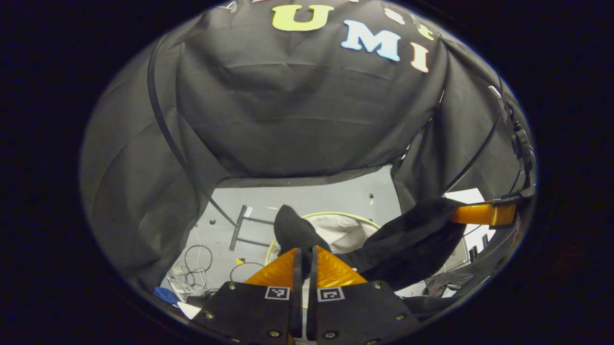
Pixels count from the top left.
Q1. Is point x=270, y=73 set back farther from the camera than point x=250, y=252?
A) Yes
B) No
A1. B

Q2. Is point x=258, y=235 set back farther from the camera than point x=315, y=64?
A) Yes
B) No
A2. A

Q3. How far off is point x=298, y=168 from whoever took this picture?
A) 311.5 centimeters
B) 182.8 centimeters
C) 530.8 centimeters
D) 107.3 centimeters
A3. D

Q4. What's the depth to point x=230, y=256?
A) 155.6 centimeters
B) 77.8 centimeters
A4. B

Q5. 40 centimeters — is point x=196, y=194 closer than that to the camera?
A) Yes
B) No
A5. B

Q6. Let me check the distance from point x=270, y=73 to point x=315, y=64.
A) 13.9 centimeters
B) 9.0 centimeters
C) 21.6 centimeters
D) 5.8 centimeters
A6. C

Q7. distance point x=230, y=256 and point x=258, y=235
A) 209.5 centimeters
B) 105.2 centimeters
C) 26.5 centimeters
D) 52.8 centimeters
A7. C

